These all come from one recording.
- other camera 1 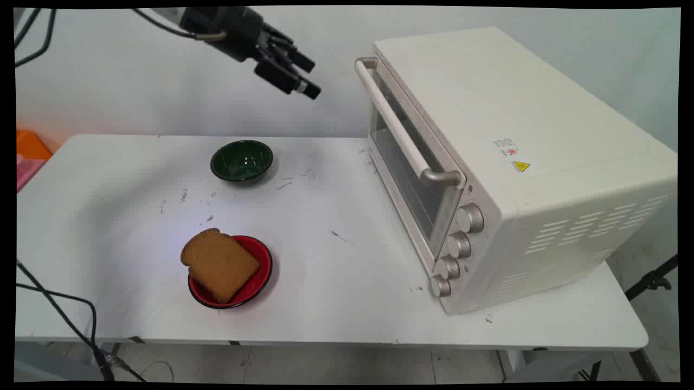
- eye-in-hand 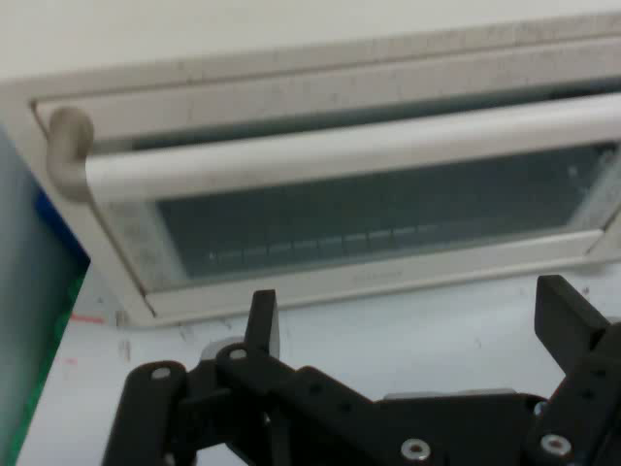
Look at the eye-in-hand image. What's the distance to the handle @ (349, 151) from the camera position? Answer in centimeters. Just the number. 29.9
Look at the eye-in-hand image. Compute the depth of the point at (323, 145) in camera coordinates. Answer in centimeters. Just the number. 29.8
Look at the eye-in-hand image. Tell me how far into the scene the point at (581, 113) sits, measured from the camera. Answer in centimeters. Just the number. 30.9
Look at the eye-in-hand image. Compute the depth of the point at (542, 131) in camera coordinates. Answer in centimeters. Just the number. 31.0
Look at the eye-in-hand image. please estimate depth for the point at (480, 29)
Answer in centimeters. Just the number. 29.2
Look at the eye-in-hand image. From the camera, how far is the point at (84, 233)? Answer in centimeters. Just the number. 40.2
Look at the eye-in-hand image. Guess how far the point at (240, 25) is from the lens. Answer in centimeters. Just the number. 29.6
